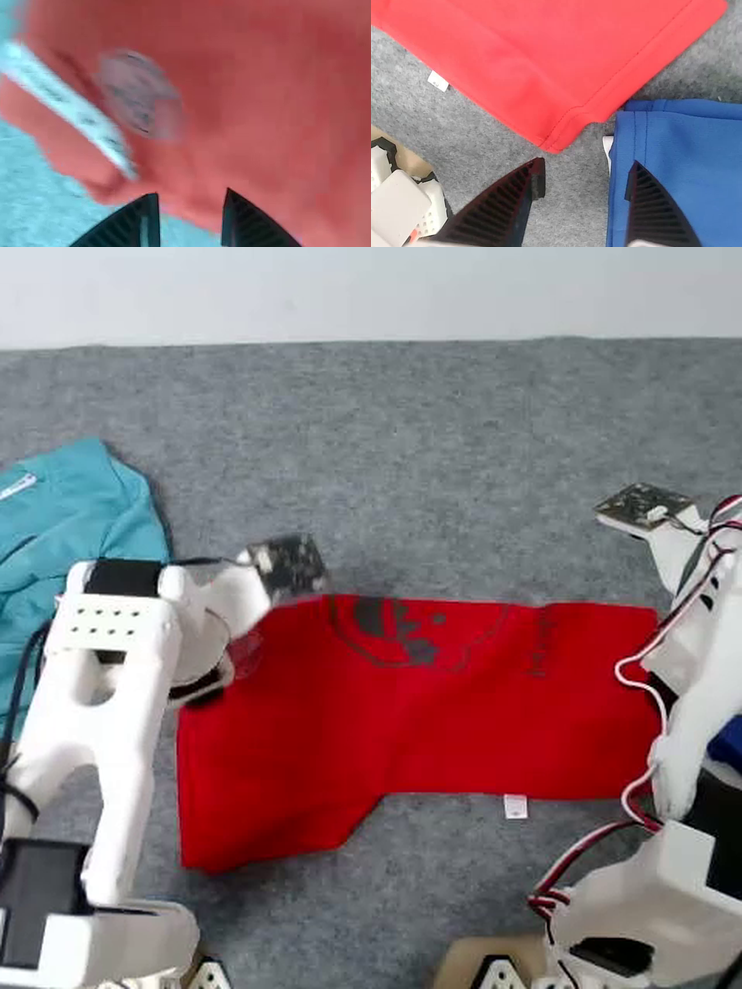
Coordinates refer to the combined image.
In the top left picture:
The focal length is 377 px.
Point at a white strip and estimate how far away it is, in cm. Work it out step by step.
Location: (69, 110)
Edges: (1, 49), (130, 159)
Apparent size = sqrt((130 - 1)^2 + (159 - 49)^2) = 170 px
Physical size ≈ 7.6 cm
Depth = focal length * physical size / apparent size = 377 * 7.6 / 170 = 16.9 cm
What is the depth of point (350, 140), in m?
0.163
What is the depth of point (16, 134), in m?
0.183
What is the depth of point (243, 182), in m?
0.175
